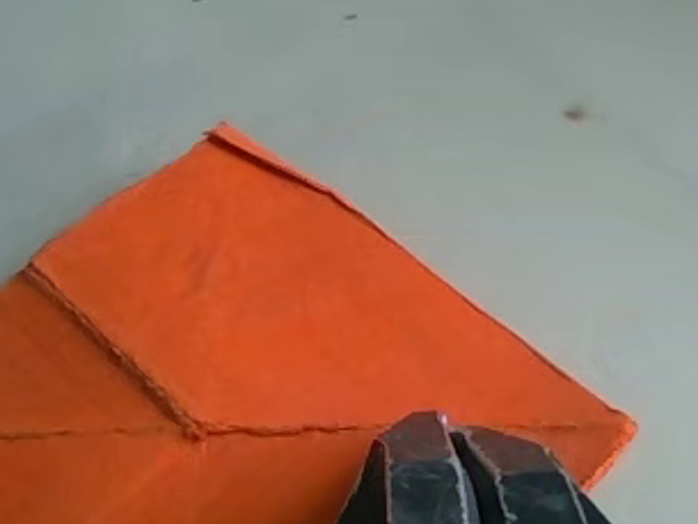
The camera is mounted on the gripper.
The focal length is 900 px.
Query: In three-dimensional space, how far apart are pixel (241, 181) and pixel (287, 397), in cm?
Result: 3.8 centimeters
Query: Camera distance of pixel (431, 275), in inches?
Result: 4.9 inches
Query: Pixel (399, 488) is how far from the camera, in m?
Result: 0.074 meters
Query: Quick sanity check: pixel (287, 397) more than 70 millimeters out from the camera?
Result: yes
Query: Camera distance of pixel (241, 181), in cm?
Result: 13.6 centimeters
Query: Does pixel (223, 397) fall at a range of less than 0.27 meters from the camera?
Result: yes
